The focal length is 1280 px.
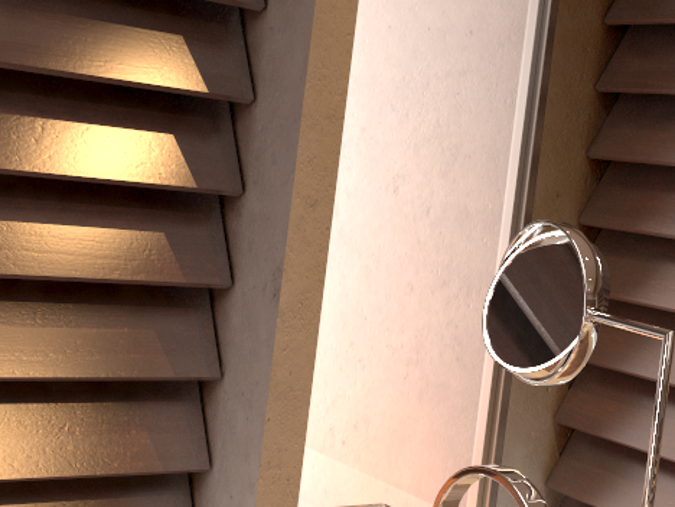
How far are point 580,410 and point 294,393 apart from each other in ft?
4.32

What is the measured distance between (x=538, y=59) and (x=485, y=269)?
59 cm

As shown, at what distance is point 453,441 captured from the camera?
11.4 feet

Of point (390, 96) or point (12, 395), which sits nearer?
point (12, 395)

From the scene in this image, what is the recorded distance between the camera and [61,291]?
8.21 ft

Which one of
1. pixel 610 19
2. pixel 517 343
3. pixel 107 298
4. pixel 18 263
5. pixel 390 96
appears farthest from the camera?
pixel 610 19

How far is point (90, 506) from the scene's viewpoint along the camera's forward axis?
101 inches

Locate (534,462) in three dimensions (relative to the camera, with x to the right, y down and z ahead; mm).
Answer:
(557, 590, 3631)

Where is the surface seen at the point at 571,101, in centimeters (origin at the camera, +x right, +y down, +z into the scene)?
(65, -42, 354)

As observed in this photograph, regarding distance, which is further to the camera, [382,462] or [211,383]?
[382,462]

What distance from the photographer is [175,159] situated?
8.32 feet

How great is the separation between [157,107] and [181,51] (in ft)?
0.41

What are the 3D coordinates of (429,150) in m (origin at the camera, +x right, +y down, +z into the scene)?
(0.24, -0.27, 3.31)

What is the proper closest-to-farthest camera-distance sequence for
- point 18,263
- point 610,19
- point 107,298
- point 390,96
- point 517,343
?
1. point 517,343
2. point 18,263
3. point 107,298
4. point 390,96
5. point 610,19

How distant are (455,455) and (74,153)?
1544 millimetres

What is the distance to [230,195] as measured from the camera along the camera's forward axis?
2662 millimetres

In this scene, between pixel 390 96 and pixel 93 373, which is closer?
pixel 93 373

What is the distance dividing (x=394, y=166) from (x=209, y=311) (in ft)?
2.59

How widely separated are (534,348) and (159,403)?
1.37 metres

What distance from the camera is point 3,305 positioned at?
242cm

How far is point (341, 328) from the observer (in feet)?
10.6

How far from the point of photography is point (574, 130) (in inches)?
140

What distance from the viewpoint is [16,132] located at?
236 cm
